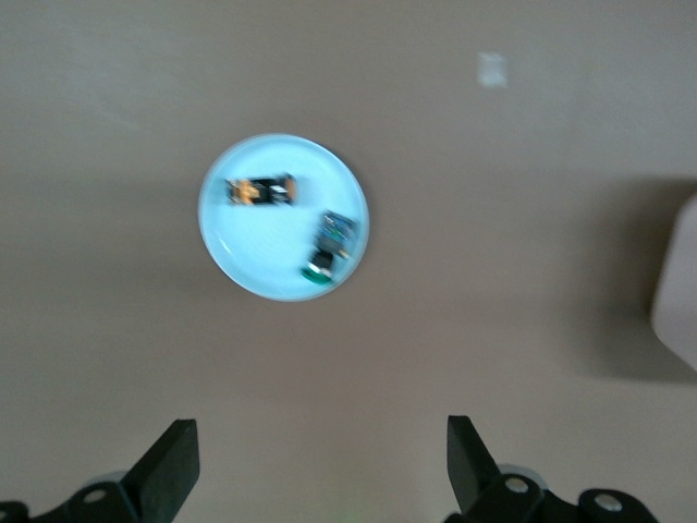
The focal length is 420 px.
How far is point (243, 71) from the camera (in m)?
0.444
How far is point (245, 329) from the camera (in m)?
0.532
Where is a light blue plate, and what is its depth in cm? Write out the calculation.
Location: (259, 244)
Edges: (206, 179), (361, 256)
Size in pixels = √((361 − 206)² + (256 − 179)²) = 173 px
True size ≈ 19.2 cm
Depth = focal length × true size ÷ size in pixels = 420 × 19.2 ÷ 173 = 46.6 cm
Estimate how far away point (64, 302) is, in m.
0.526
